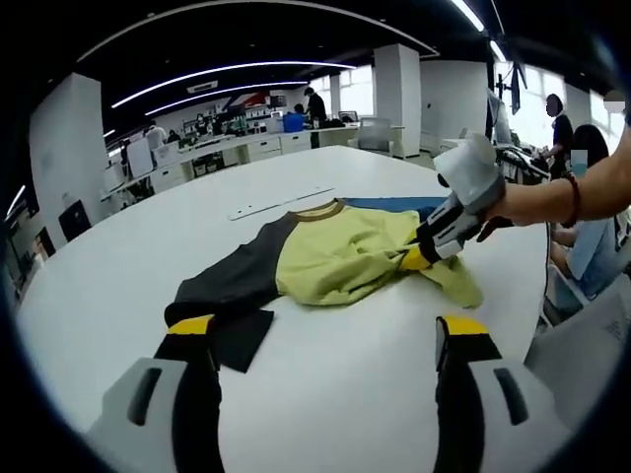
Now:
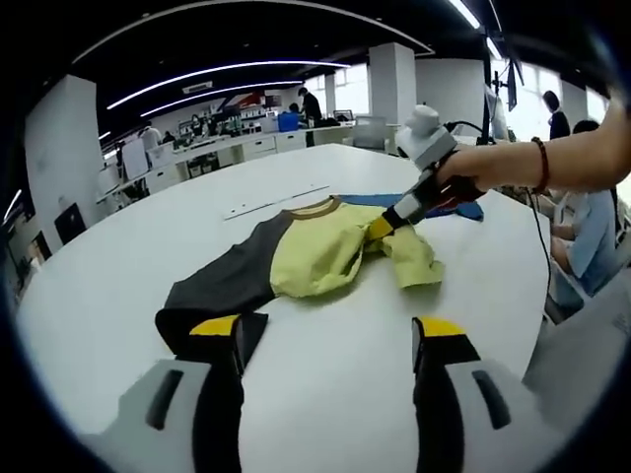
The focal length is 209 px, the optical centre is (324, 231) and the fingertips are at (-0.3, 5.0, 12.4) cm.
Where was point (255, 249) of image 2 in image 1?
[262, 250]
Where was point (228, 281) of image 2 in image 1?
[236, 279]
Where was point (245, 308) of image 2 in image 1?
[252, 306]
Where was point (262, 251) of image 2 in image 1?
[269, 252]
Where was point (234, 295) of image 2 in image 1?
[241, 293]
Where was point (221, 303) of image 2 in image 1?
[230, 300]
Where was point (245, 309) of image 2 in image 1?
[251, 306]
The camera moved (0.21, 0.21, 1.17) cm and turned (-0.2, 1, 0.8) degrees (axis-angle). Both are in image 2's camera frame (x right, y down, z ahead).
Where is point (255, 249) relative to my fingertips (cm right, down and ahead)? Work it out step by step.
Match in image 1: (262, 250)
Lens distortion: small
Corrected for the turn = (262, 250) rotated by (0.2, -1, -0.8) degrees = (258, 250)
Parallax in x = 258 − 255 = 3 px, too small to triangulate
Estimated depth ≈ 32.8 cm
Right of the camera ≈ -11.3 cm
Down from the camera ≈ 3.0 cm
From the fingertips = (right, down, depth) − fingertips = (-11.3, 3.0, 32.8) − (-0.3, 5.0, 12.4) = (-11.0, -2.0, 20.4) cm
If I closed now, would that point be between the fingertips? no
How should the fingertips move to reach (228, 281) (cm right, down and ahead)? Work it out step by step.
Match in image 1: (236, 279)
Lens distortion: small
Corrected for the turn = (236, 279) rotated by (0.2, -1, -0.8) degrees = (232, 280)
Parallax in x = 232 − 228 = 4 px, too small to triangulate
Estimated depth ≈ 26.9 cm
Right of the camera ≈ -13.7 cm
Down from the camera ≈ 7.1 cm
From the fingertips = (right, down, depth) − fingertips = (-13.7, 7.1, 26.9) − (-0.3, 5.0, 12.4) = (-13.4, 2.1, 14.5) cm
If I closed now, would that point be between the fingertips? no
